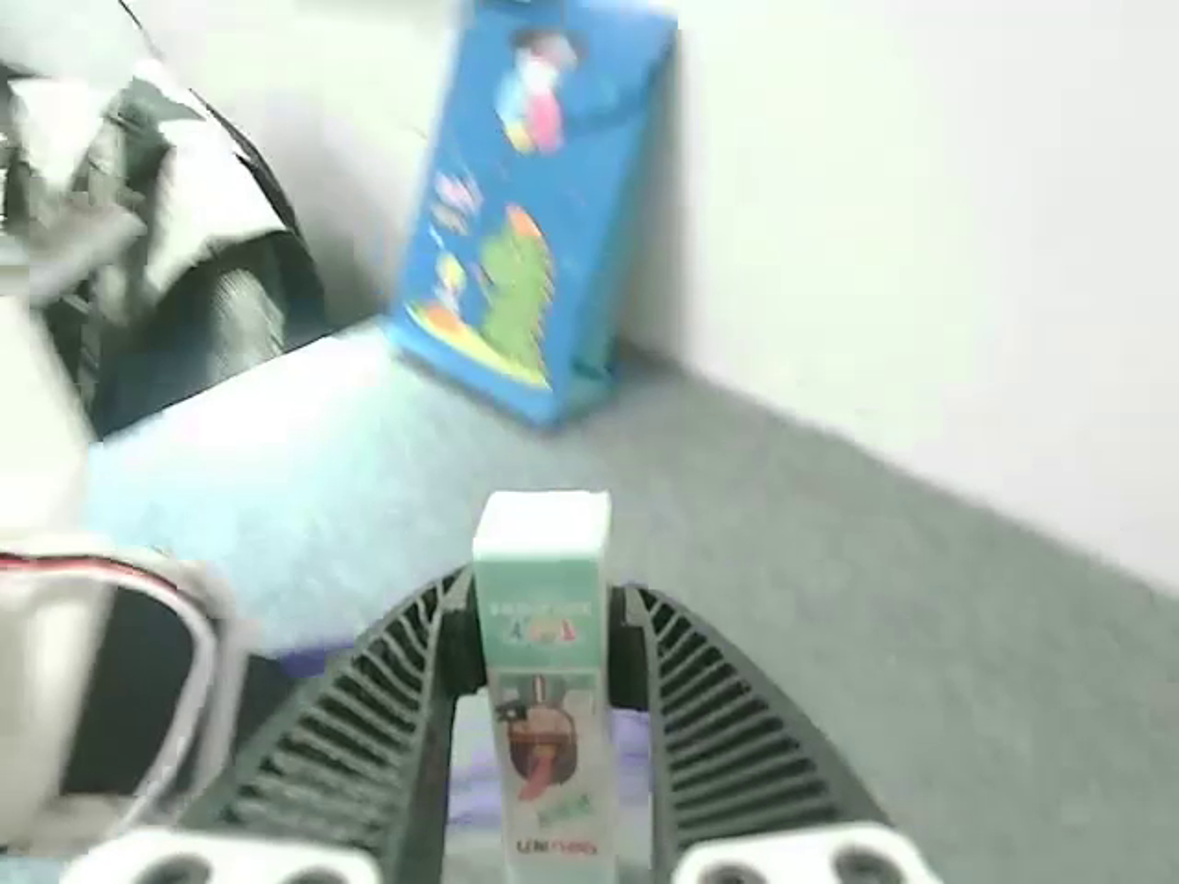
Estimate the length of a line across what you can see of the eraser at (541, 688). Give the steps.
Real size ≈ 1.7 cm
Edges: (489, 689), (605, 687)
Size in pixels = √((605 − 489)² + (689 − 687)²) = 116 px
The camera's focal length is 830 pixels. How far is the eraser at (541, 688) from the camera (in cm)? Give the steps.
Distance = focal length × real size / size in pixels = 830 × 1.7 / 116 = 12.2 cm
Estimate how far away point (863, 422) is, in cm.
54.5
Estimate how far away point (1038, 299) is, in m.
0.433
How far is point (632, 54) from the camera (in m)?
0.524
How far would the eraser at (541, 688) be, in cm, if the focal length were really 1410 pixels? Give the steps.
Distance = focal length × real size / size in pixels = 1410 × 1.7 / 116 = 20.7 cm
